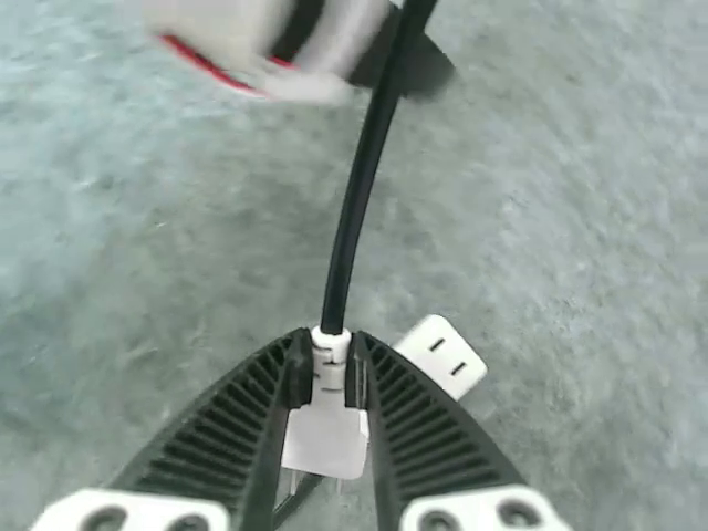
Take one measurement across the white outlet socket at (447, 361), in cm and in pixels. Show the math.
Physical span ≈ 3.2 cm
Edges: (413, 327), (473, 387)
Span in pixels = √((473 - 413)² + (387 - 327)²) = 85 px
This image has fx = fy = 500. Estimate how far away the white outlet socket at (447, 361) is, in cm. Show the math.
Depth = focal length · physical span / span in pixels = 500 · 3.2 / 85 = 18.8 cm
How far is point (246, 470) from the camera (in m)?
0.085
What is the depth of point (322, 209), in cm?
22.2
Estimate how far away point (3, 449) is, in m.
0.186
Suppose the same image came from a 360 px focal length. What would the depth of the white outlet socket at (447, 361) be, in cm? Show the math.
Depth = focal length · physical span / span in pixels = 360 · 3.2 / 85 = 13.6 cm
